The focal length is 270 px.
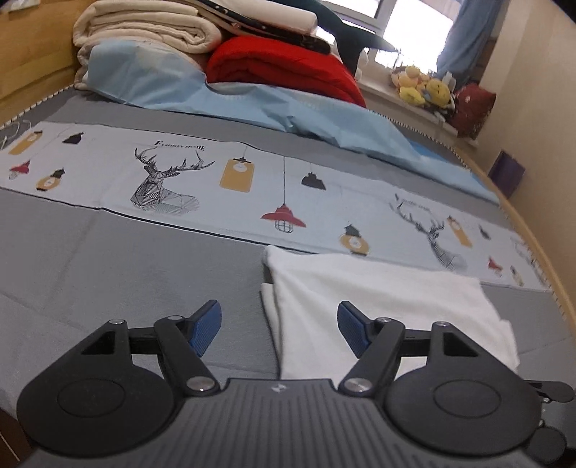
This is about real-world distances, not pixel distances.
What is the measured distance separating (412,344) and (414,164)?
3.000 ft

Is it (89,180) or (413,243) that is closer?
(89,180)

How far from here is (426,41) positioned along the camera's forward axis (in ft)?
5.124

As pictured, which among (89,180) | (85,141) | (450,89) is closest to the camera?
(89,180)

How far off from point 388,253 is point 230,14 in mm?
915

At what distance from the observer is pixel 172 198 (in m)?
0.446

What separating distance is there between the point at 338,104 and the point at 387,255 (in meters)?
0.563

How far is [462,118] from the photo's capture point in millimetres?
1277

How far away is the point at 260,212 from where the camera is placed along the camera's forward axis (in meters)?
0.477

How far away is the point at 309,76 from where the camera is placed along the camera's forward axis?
749mm

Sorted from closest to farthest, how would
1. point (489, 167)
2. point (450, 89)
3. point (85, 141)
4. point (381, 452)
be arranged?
point (381, 452) < point (85, 141) < point (489, 167) < point (450, 89)

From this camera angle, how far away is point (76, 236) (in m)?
0.328

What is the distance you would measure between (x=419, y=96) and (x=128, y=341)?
5.480 feet

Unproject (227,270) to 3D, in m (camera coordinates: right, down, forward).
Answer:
(-0.077, 0.043, 0.371)

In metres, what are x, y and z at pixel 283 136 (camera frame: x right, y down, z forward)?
(0.005, -0.309, 0.757)

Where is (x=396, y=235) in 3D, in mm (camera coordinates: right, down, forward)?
(249, -11, 545)

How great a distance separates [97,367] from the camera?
5.6 centimetres

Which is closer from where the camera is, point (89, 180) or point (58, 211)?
point (58, 211)

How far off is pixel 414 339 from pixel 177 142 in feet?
2.121

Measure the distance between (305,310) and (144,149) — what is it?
49.6 centimetres

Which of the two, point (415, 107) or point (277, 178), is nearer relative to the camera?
point (277, 178)

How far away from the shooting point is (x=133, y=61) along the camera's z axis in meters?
0.611

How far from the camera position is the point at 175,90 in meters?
0.717
